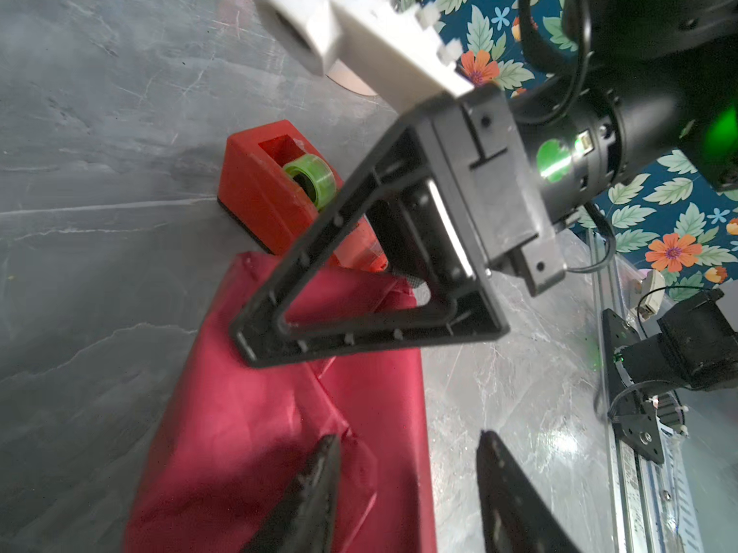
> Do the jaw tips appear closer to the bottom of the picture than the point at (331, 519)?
no
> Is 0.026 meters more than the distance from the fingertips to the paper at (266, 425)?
no
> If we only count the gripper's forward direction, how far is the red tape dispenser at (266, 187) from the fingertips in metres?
0.174 meters
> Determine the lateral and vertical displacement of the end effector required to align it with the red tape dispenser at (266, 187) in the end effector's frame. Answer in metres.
left: 0.102 meters, up: 0.029 meters
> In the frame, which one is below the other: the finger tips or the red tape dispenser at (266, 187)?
the finger tips
